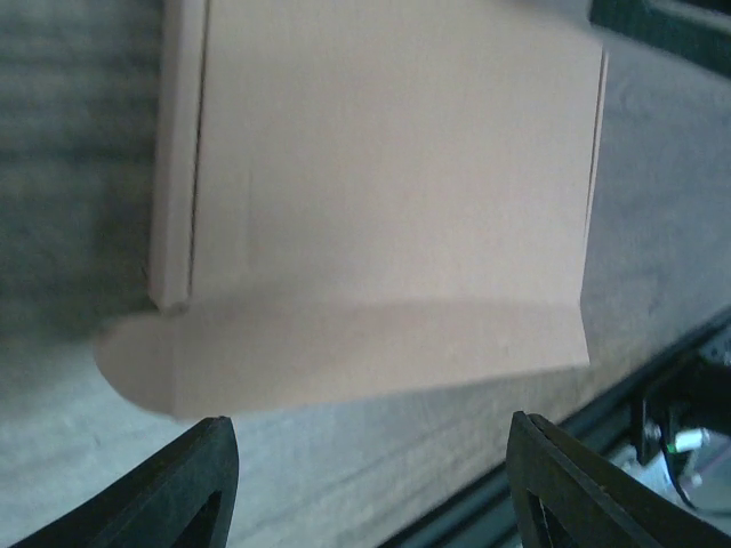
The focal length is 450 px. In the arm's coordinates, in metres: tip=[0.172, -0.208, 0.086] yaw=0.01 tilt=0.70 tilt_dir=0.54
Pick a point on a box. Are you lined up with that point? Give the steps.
Box: at (374, 185)
Where the gripper would land, going straight down: (285, 386)
Gap right in the image: about 0.038 m
Gap up in the image: about 0.060 m
Image right, in the arm's axes = (cos(yaw), sin(yaw)) = (cos(0.01), sin(0.01)) = (1.000, 0.010)
Image up, in the arm's axes = (-sin(yaw), cos(yaw)) = (-0.010, 1.000)
Move = gap right * image right + gap up * image up = 0.038 * (1.000, 0.010) + 0.060 * (-0.010, 1.000) = (0.037, 0.060) m
Goal = tip + move = (0.172, -0.208) + (0.037, 0.060) = (0.209, -0.148) m
Length of the move = sqrt(0.037^2 + 0.060^2) = 0.070 m
Lined up (within 0.02 m)? 0.070 >= 0.02, so no
